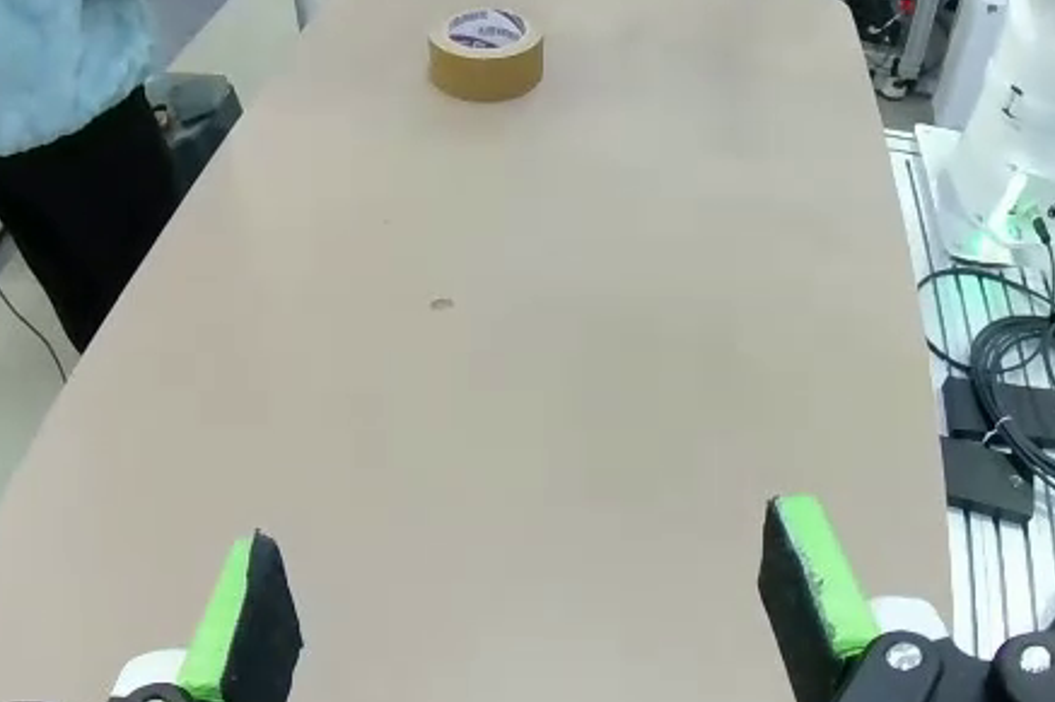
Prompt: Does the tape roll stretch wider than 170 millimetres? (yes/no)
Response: no

